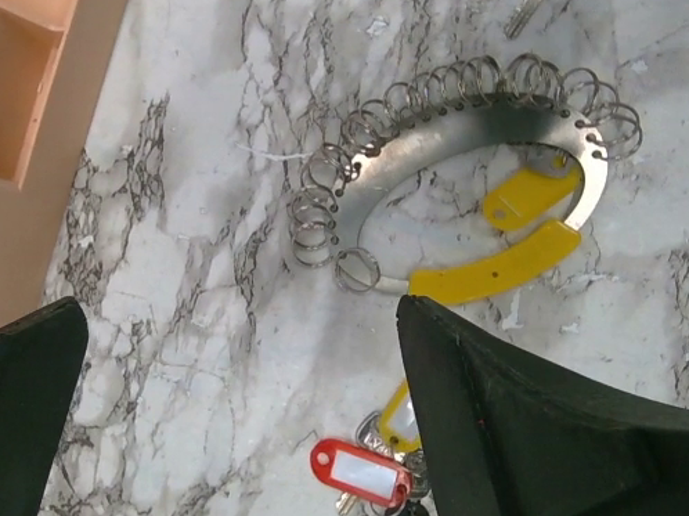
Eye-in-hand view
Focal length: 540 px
If the gripper moves 8.9 centimetres straight forward, do its fingertips undershoot the position level with the yellow handle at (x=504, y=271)? Yes or no?

No.

Please say which way the yellow tag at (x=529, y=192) must be moved horizontally for it to be centred in this photo.

Left.

State whether the gripper appears to the left or right of the yellow handle in the photo.

Left.

in the photo, does the yellow tag have to go down or up to get to the yellow handle?

Down.

